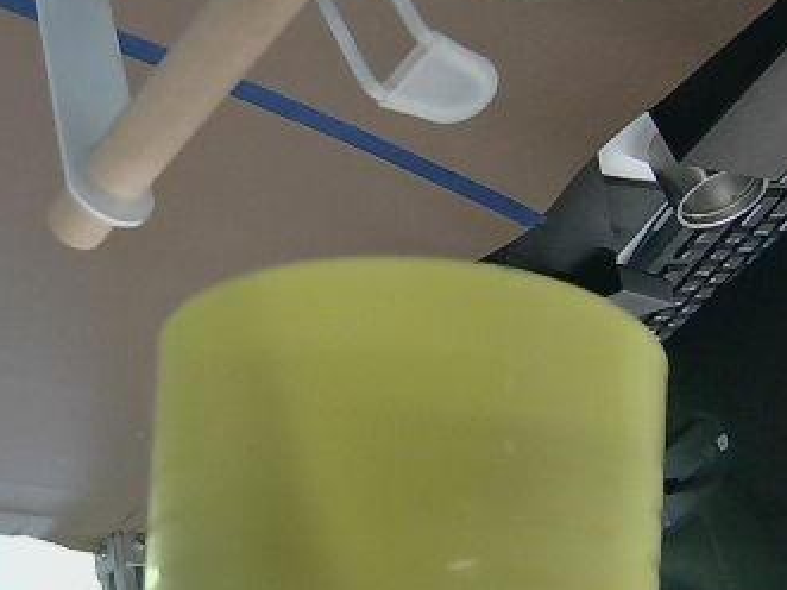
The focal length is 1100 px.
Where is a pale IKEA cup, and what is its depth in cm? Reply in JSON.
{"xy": [405, 524], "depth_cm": 11.4}
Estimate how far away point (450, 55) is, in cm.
23.6
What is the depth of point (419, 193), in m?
0.527
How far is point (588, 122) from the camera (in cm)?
51.0
